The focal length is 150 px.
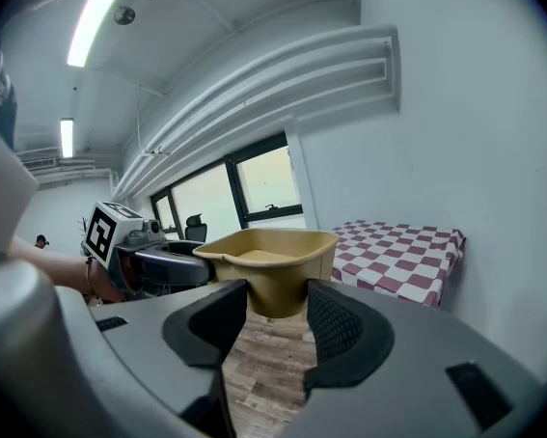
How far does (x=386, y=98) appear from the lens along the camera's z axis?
0.802 m

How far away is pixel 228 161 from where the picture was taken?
1780mm

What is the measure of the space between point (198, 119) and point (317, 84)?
3.848ft

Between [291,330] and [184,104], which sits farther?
[184,104]

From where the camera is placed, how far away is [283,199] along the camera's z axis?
67.41 inches

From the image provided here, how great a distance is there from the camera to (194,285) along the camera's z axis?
5.75 inches

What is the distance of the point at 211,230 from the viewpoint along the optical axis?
7.540ft

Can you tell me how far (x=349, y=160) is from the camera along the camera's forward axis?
3.571ft

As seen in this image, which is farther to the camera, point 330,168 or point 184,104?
point 184,104

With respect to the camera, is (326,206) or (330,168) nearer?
(330,168)

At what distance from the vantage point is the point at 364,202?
1.129 meters

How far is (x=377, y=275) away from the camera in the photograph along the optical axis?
0.479 m

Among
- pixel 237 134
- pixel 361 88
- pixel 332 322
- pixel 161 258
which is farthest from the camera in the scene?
pixel 237 134

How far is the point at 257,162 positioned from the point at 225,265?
176.0 cm

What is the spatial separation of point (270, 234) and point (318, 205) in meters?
1.186

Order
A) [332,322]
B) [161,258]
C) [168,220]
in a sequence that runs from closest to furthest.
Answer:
1. [332,322]
2. [161,258]
3. [168,220]

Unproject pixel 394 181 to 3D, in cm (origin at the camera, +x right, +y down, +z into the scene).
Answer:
(101.4, -29.7, 98.2)

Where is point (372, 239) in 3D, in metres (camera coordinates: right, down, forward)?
(0.576, 0.130, 0.747)

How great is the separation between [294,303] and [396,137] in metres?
1.459

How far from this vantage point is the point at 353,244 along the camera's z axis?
77.0 centimetres

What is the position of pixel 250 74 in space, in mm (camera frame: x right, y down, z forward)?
(-175, -998, 739)

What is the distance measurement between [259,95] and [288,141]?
51.9 centimetres

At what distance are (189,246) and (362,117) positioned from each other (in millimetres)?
1454
